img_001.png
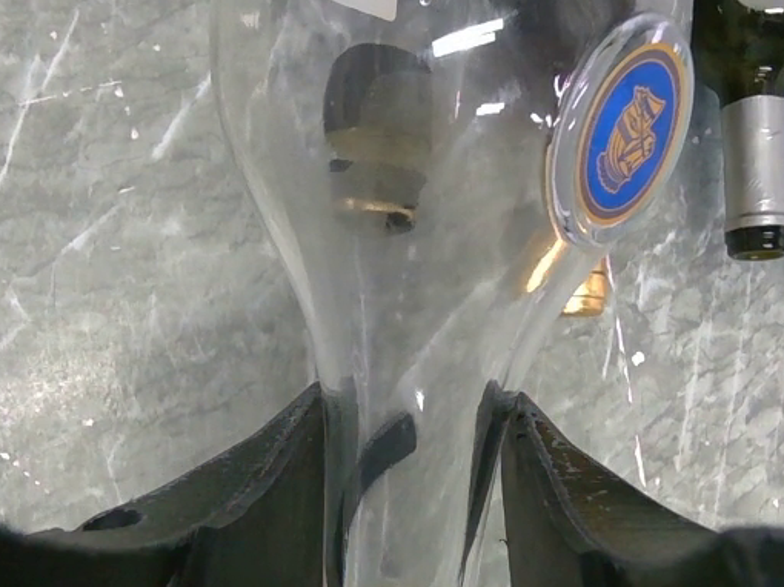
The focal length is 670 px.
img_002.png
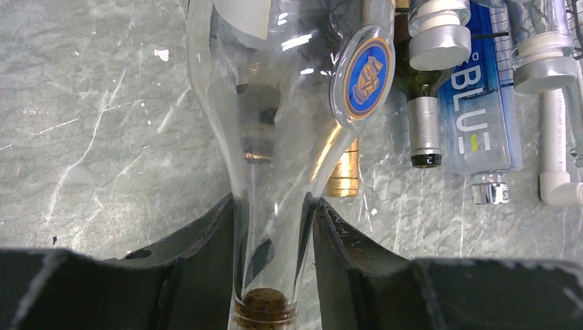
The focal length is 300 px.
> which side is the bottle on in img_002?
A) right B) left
A
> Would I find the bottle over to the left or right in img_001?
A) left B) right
B
